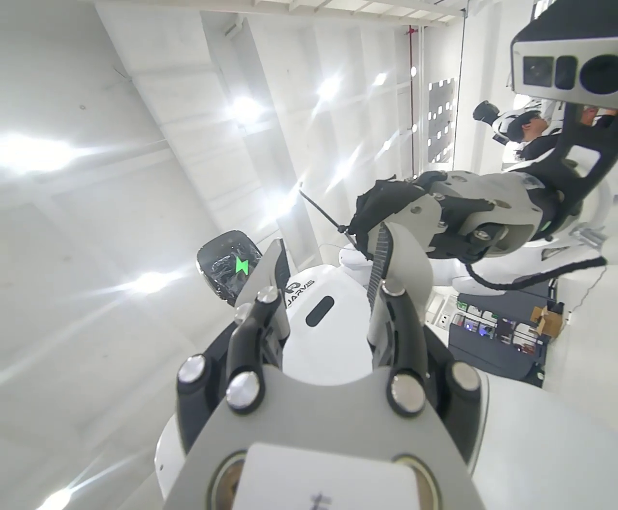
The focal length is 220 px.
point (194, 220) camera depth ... 376.0 centimeters
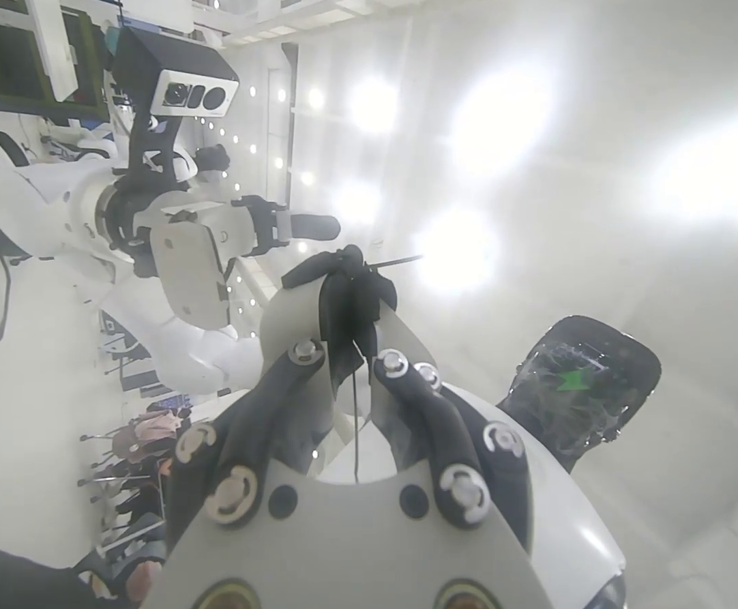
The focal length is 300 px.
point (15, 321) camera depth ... 204.7 centimeters
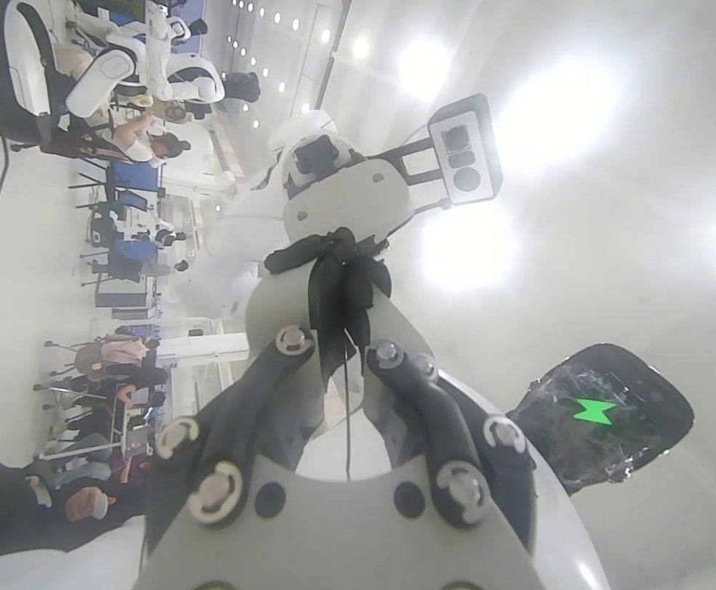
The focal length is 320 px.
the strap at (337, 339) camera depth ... 11.4 centimeters
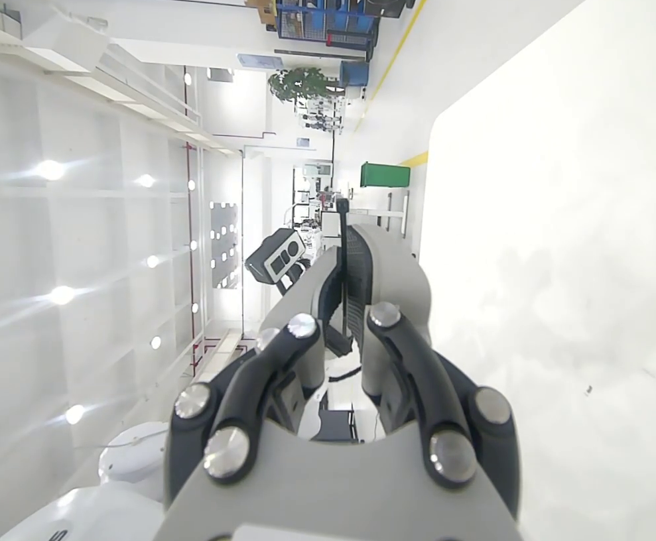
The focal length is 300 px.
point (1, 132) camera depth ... 343.3 centimeters
